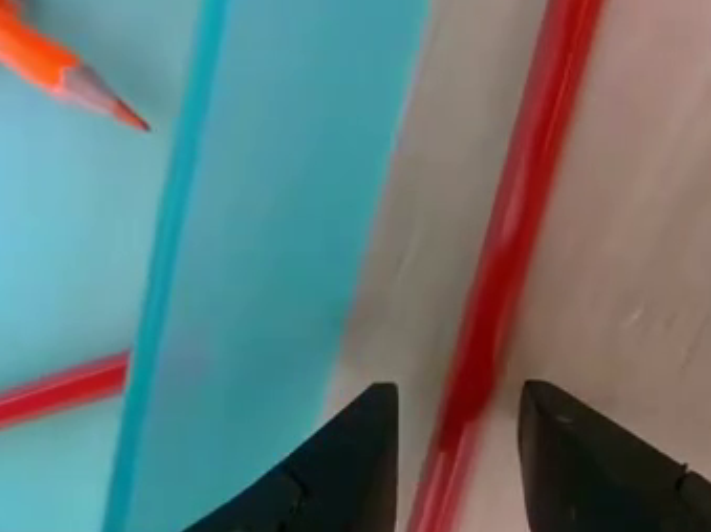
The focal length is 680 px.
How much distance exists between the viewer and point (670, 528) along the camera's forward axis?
5.8cm

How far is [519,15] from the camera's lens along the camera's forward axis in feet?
0.334

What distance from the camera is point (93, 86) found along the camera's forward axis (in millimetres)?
121

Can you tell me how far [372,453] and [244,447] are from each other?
5.7cm

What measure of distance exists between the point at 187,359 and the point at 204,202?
0.030 meters

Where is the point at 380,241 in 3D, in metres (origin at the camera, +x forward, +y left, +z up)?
(0.115, -0.004, 0.004)

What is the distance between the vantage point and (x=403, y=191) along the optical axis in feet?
0.367

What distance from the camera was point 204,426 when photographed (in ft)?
0.429

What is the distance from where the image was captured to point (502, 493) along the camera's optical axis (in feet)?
0.374

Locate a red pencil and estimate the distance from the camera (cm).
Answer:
(527, 191), 10.4 cm

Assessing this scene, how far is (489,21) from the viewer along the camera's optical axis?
103 millimetres

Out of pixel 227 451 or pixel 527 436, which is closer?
pixel 527 436

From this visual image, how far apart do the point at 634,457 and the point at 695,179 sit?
0.148 feet

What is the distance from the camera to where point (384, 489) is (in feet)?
0.229

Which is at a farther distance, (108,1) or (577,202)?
(108,1)

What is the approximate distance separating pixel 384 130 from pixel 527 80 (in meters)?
0.024

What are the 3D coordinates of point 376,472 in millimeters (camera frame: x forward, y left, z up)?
(75, -2, -23)

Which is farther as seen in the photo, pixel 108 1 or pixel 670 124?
pixel 108 1
